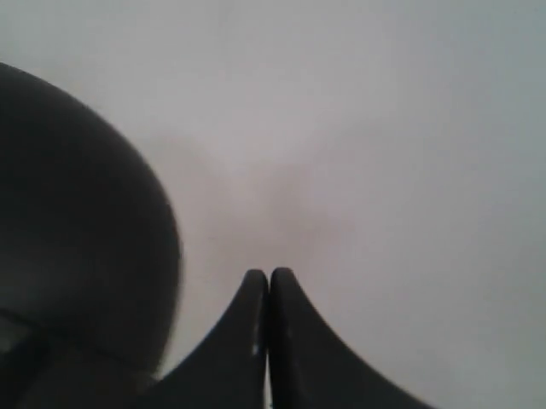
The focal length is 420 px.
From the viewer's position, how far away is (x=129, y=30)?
0.379 meters

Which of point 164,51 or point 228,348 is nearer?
point 228,348

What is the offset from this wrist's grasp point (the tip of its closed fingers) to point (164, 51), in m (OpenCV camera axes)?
(-0.096, -0.154, 0.260)

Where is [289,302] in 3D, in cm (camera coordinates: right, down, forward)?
(0.4, 2.6, 9.5)

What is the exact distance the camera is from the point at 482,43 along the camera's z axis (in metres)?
0.384

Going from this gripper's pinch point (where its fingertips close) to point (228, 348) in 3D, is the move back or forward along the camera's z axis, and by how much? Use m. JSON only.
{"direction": "back", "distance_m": 0.044}

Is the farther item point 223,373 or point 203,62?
point 203,62

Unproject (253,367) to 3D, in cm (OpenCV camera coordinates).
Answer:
(-0.3, 3.1, 7.1)

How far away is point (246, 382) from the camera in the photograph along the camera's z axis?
0.066 m

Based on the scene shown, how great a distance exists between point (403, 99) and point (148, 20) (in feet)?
0.789

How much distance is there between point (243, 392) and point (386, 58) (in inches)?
14.55

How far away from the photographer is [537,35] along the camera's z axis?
1.261ft

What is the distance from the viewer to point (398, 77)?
0.385 meters

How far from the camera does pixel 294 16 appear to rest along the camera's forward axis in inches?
14.99

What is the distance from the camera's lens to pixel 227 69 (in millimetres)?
382

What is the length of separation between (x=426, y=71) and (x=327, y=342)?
358 millimetres

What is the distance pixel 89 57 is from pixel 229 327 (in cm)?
36.3

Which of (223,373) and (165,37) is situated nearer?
(223,373)

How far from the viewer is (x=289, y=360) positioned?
0.248 ft

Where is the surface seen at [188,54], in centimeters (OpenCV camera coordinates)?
(-7.4, -11.9, 38.1)

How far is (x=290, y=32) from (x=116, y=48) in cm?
15.7

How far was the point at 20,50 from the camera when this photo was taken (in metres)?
0.378

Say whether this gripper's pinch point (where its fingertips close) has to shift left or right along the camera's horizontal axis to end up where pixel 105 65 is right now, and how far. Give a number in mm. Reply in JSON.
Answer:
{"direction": "left", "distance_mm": 148}

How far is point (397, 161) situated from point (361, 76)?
8.5 centimetres

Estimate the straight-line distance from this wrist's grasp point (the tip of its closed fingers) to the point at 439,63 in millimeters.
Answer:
337
